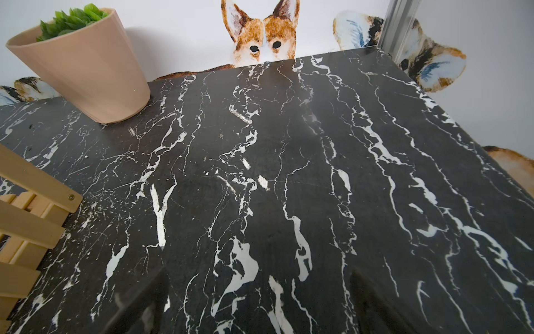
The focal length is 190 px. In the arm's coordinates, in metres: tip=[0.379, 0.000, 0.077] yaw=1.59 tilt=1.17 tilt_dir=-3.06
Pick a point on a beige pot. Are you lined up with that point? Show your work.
Beige pot: pixel (86, 63)
Going straight down, the gripper lands at: (271, 297)
Offset right in the image ≈ -0.228 m
Offset up in the image ≈ 0.232 m
Image right, in the arm's axes = (cos(yaw), sin(yaw)) = (cos(1.59), sin(1.59)) = (-0.019, 1.000)
Image up, in the arm's axes = (-sin(yaw), cos(yaw)) = (-1.000, -0.019)
Move = offset right * image right + offset up * image up = -0.228 * (-0.019, 1.000) + 0.232 * (-1.000, -0.019) = (-0.228, -0.232) m
Target = tip + move = (0.379, 0.000) + (-0.228, -0.232) = (0.151, -0.232) m
Length of the move = sqrt((-0.228)^2 + (-0.232)^2) = 0.325 m
Lined up (within 0.02 m)? 0.325 >= 0.02, so no
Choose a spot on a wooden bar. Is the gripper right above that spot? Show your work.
Wooden bar: pixel (47, 186)
Going straight down, the gripper lands at: (271, 297)
Offset right in the image ≈ -0.230 m
Offset up in the image ≈ 0.089 m
Image right, in the arm's axes = (cos(yaw), sin(yaw)) = (cos(1.59), sin(1.59)) = (-0.019, 1.000)
Image up, in the arm's axes = (-sin(yaw), cos(yaw)) = (-1.000, -0.019)
Move = offset right * image right + offset up * image up = -0.230 * (-0.019, 1.000) + 0.089 * (-1.000, -0.019) = (-0.085, -0.232) m
Target = tip + move = (0.379, 0.000) + (-0.085, -0.232) = (0.294, -0.232) m
Length of the move = sqrt((-0.085)^2 + (-0.232)^2) = 0.247 m
Lined up (within 0.02 m)? 0.247 >= 0.02, so no
